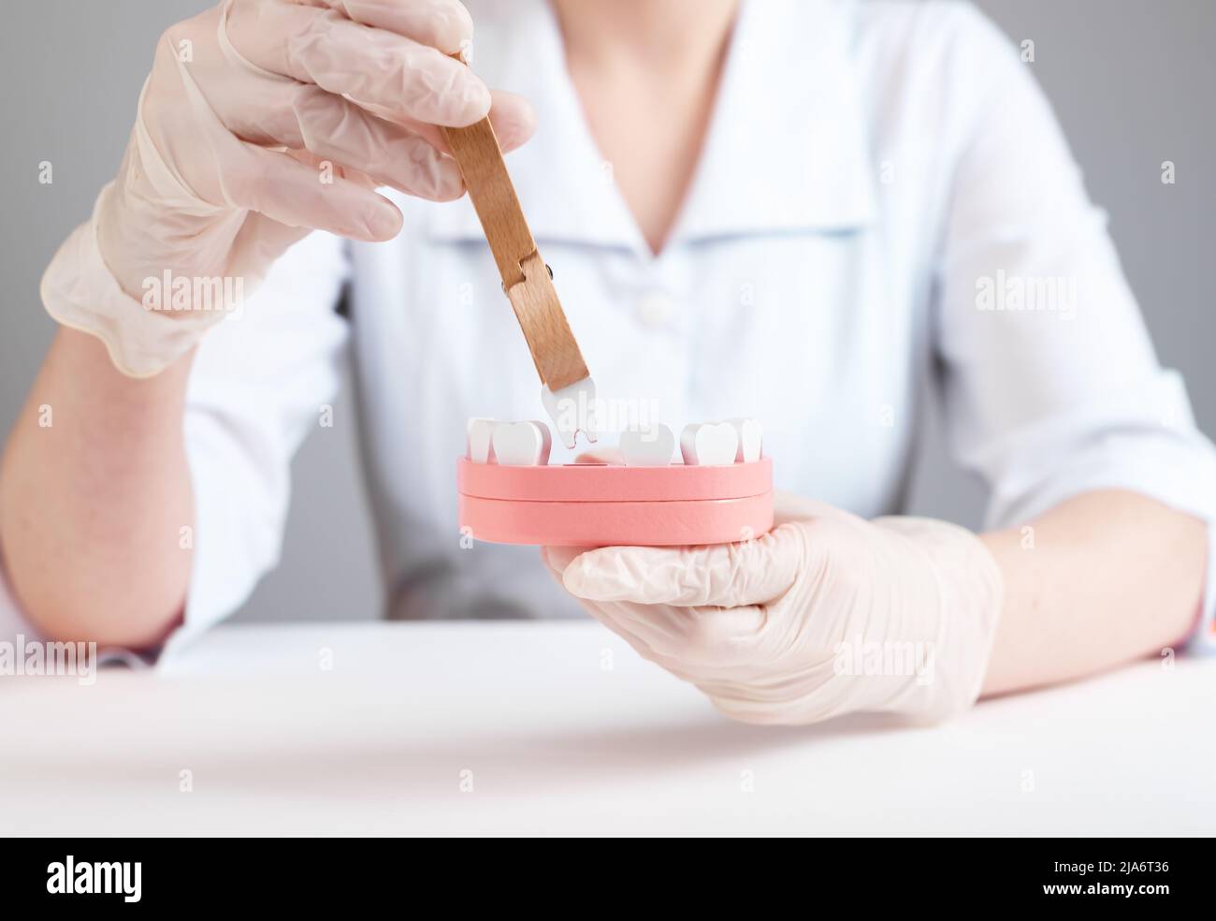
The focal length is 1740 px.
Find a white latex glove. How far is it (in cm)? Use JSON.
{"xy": [805, 613], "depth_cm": 61.0}
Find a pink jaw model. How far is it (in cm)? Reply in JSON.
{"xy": [616, 490], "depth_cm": 55.9}
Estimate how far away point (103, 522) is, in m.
0.73
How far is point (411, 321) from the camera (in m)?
0.87
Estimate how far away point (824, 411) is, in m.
0.87
